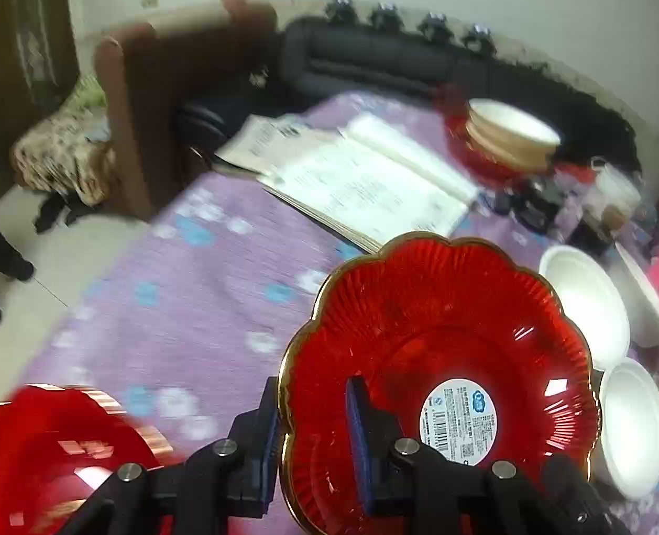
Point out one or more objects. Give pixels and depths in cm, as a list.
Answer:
- open notebook [372,183]: 35.8 cm
- purple flowered tablecloth [194,314]: 22.8 cm

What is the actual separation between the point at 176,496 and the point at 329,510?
55 mm

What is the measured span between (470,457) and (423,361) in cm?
5.2

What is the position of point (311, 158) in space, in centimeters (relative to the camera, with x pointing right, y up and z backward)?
(-2.0, 12.9, -36.8)

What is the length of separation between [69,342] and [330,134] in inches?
15.56

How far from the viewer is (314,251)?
0.29m

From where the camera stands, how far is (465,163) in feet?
1.42

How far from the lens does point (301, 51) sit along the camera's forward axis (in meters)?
1.24

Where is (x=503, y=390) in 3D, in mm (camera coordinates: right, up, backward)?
(91, -61, -141)

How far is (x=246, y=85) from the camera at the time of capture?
1.25 m

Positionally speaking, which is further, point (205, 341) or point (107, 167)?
point (107, 167)

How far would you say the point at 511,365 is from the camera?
14.7 cm

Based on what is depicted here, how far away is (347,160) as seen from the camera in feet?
1.25

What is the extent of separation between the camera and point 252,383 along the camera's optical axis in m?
0.20

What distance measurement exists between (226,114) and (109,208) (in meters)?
0.87

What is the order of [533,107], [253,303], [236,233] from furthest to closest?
[533,107] > [236,233] > [253,303]

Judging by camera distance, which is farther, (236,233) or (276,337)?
(236,233)

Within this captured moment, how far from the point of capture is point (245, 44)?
123.9cm
